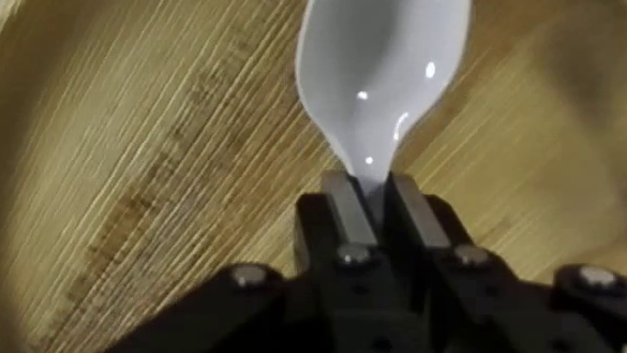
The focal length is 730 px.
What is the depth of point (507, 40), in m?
0.21
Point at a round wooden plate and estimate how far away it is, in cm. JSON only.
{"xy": [119, 151], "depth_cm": 23.4}
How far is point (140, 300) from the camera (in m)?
0.24
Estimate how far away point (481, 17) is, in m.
0.21
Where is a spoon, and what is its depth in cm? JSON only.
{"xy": [386, 19], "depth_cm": 16.2}
